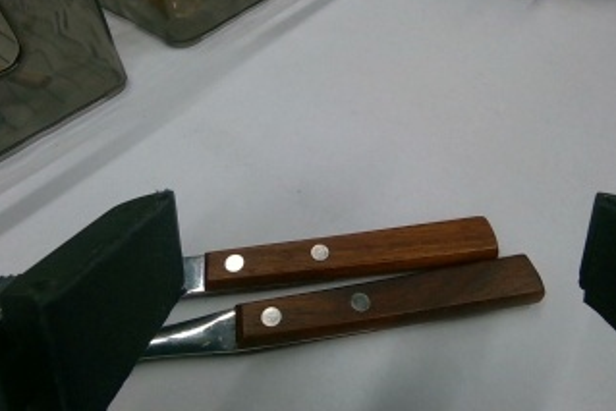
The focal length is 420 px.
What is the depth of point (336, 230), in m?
0.15
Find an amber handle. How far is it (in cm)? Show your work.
Pixel: (481, 286)
Opposite edges: (237, 329), (538, 276)
Size in pixels = √((538 - 237)² + (329 - 276)²) = 306 px
Real size ≈ 9.6 cm
Depth = focal length · real size / size in pixels = 420 · 9.6 / 306 = 13.2 cm
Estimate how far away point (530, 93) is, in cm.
21.4
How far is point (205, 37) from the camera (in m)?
0.22
